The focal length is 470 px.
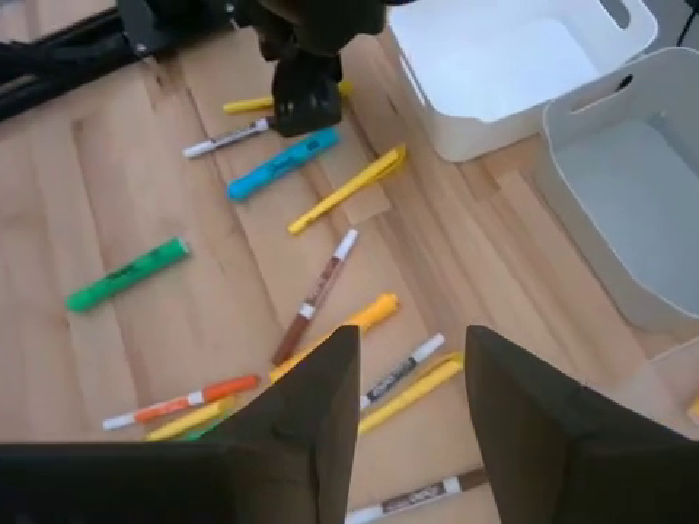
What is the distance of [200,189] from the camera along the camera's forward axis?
1.561 feet

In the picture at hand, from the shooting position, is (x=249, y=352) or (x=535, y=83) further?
(x=535, y=83)

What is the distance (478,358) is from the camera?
94mm

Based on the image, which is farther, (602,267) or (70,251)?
(70,251)

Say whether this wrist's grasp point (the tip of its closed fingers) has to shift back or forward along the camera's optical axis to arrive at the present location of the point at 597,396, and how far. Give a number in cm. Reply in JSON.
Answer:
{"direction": "back", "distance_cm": 3.9}

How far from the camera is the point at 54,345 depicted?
1.449 feet

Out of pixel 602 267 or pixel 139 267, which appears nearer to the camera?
pixel 602 267

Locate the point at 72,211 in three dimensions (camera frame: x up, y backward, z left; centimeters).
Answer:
(5.1, -49.2, 28.2)

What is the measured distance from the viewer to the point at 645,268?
14.76 inches

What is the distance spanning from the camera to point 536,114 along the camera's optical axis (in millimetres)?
396

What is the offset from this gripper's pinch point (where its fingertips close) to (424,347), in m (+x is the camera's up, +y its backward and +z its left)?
(-0.050, -0.271, -0.045)

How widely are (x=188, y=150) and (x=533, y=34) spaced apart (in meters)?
0.373

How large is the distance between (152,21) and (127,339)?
0.355m

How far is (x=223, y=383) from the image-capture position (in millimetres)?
395

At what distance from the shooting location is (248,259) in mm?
440

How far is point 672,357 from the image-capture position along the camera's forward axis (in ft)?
1.150

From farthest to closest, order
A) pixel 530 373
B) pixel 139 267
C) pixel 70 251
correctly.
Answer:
pixel 70 251 > pixel 139 267 > pixel 530 373

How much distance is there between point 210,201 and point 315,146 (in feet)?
0.381

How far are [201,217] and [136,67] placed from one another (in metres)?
0.222

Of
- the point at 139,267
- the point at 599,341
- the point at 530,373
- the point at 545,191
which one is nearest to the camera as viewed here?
the point at 530,373

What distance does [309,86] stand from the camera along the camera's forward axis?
38.3cm

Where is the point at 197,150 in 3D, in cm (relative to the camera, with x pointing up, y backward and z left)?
(11.3, -48.9, 15.4)

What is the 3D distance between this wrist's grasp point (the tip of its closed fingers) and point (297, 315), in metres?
0.305

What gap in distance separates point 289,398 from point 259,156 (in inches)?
17.15

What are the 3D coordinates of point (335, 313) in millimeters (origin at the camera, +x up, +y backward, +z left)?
(-45, -409, 11)

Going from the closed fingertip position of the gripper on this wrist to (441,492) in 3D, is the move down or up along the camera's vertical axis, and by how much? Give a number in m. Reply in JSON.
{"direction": "down", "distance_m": 0.152}

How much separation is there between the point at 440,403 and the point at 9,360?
39.2 cm
